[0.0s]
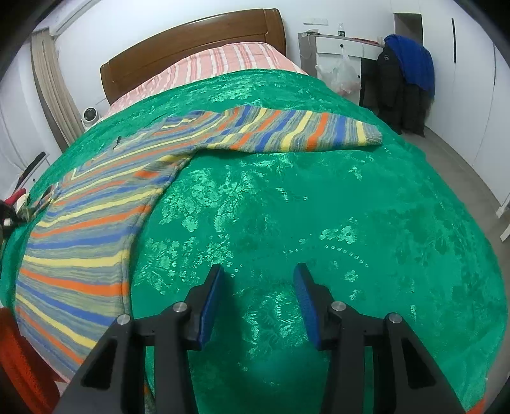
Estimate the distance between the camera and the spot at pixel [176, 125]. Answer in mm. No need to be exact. 351 millimetres
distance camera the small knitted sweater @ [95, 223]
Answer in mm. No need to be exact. 178 millimetres
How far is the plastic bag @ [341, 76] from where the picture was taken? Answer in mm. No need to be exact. 1119 millimetres
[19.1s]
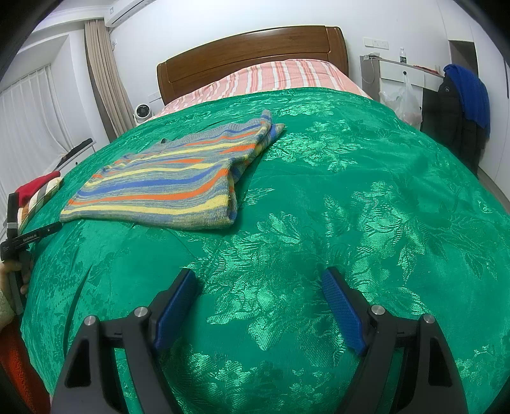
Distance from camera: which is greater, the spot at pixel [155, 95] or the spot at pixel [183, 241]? the spot at pixel [155, 95]
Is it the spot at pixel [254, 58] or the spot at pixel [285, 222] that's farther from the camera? the spot at pixel [254, 58]
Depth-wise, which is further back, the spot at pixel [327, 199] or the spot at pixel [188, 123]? the spot at pixel [188, 123]
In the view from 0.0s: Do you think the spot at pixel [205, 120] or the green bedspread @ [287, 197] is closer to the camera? the green bedspread @ [287, 197]
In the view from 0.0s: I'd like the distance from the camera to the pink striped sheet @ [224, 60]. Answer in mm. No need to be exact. 1053 millimetres
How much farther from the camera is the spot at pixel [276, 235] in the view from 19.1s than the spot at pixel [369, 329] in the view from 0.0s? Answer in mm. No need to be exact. 67 millimetres
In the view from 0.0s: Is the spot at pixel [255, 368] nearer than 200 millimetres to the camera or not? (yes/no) yes
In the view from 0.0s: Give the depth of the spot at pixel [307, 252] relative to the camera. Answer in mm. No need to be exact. 135 millimetres
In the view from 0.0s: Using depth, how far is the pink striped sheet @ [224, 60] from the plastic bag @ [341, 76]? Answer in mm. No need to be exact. 889 millimetres
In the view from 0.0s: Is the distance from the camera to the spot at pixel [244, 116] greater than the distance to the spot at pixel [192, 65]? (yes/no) no
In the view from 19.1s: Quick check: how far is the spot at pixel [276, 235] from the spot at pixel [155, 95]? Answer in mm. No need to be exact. 2472 millimetres
